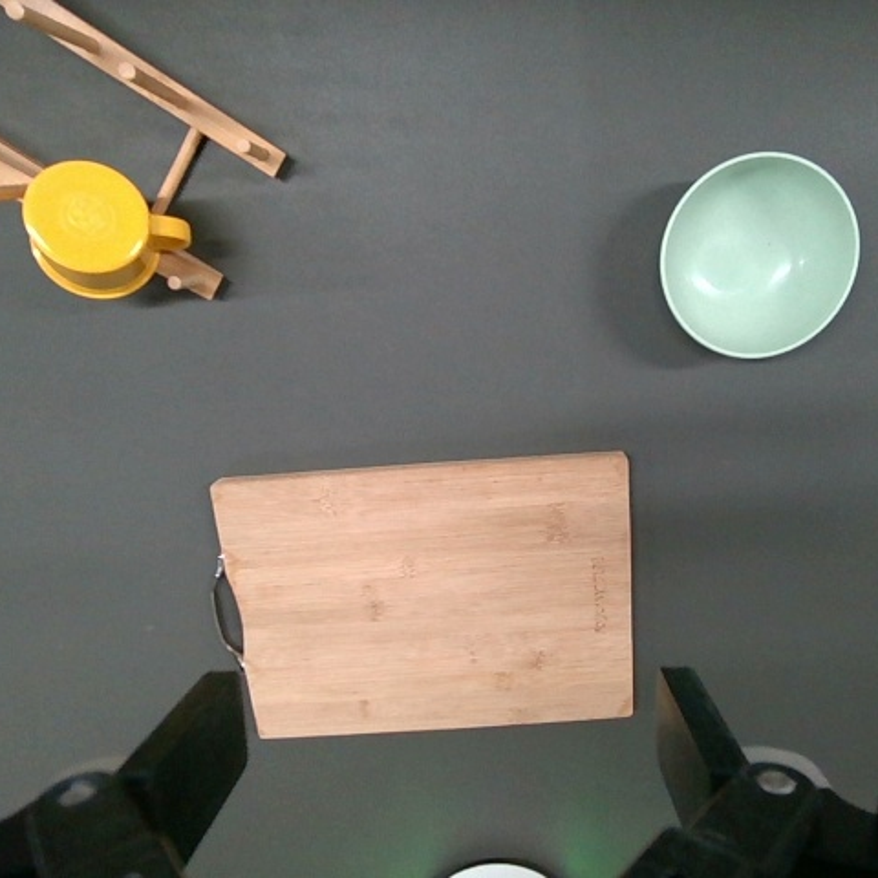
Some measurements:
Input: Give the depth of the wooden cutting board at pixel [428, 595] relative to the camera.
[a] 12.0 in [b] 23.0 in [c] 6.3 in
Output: b
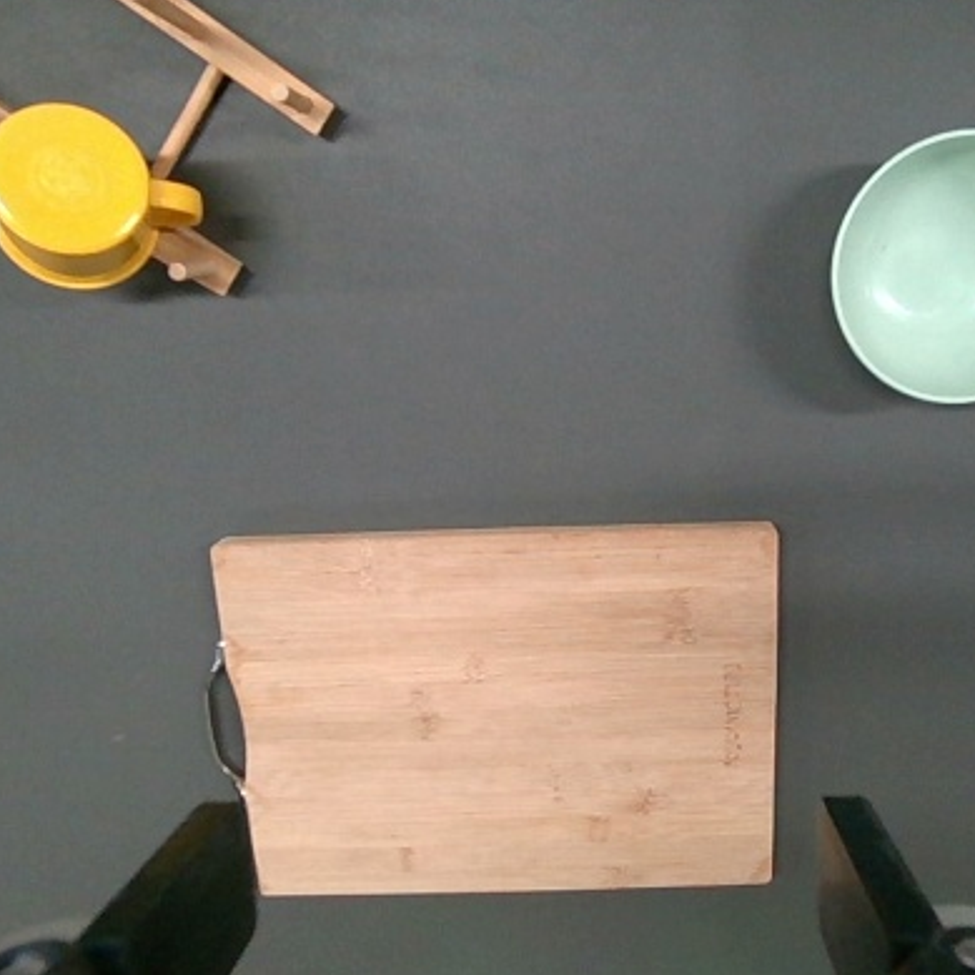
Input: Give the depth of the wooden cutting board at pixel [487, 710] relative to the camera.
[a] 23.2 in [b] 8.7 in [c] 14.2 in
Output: a
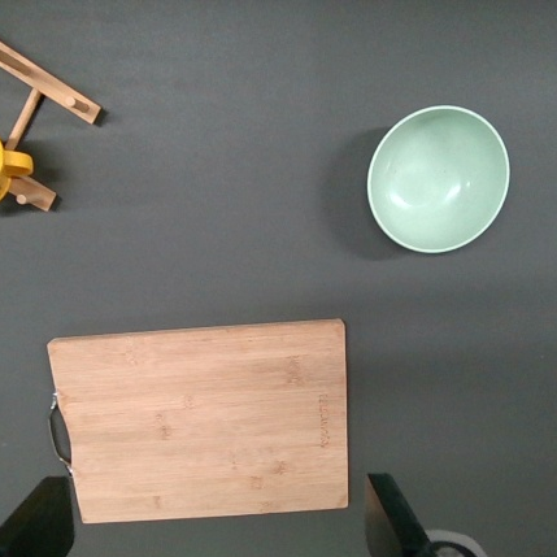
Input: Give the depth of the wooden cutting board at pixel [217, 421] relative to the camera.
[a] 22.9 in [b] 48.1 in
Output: a
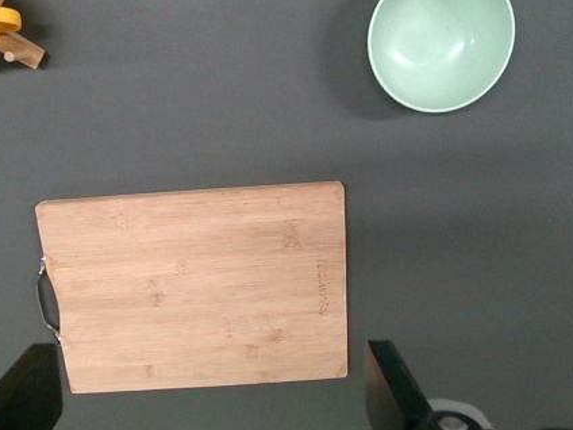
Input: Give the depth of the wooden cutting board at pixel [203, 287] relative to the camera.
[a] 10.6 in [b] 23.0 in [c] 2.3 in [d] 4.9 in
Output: b
